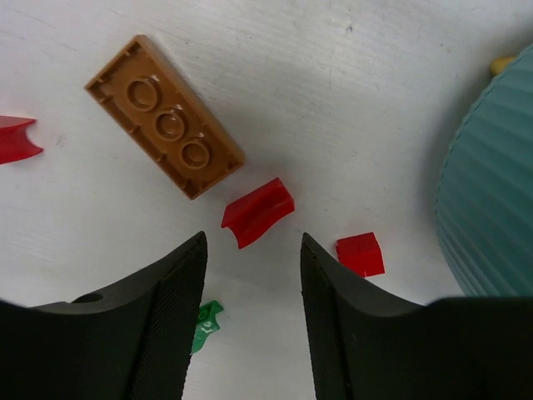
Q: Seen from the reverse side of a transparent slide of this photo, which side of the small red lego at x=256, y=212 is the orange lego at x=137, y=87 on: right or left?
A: right
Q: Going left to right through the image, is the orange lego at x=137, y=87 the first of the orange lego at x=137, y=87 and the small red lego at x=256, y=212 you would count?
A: yes
